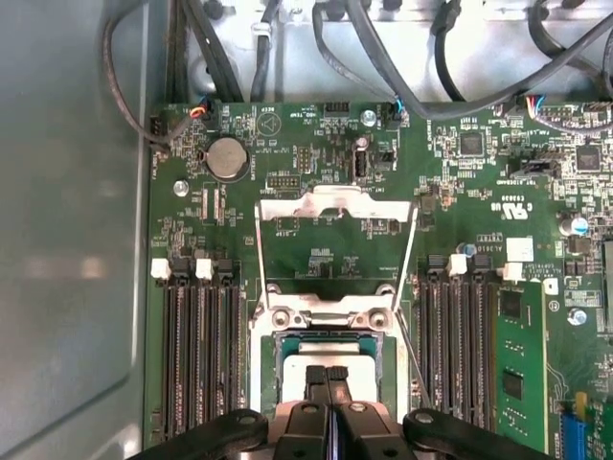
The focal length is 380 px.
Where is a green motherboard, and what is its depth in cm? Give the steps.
Pixel: (505, 304)
Endpoints: (150, 271), (606, 284)
Apparent size = sqrt((606 - 150)^2 + (284 - 271)^2) = 456 px
Actual size ≈ 21.7 cm
Distance from the camera = focal length * actual size / apparent size = 380 * 21.7 / 456 = 18.1 cm
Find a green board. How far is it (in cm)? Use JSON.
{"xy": [450, 167], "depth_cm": 19.0}
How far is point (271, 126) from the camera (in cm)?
19.3
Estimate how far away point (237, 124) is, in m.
0.193
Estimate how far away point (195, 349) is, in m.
0.183
